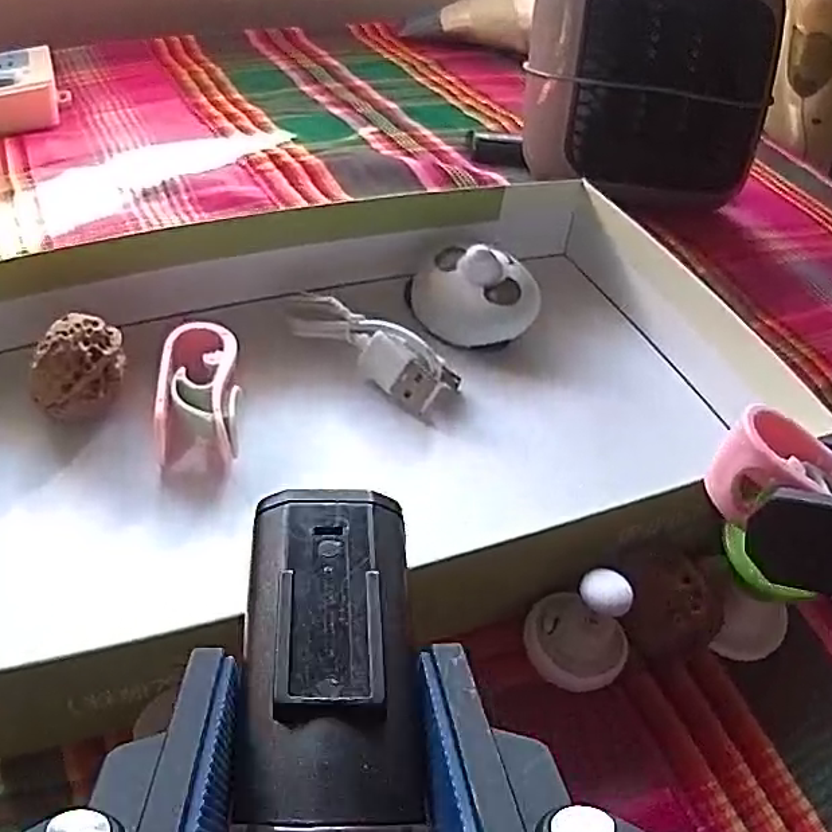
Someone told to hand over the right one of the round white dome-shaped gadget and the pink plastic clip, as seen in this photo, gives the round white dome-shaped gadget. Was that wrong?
no

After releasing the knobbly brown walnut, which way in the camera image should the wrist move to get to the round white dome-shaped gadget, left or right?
right

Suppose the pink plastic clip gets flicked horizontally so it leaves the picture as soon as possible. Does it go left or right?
left

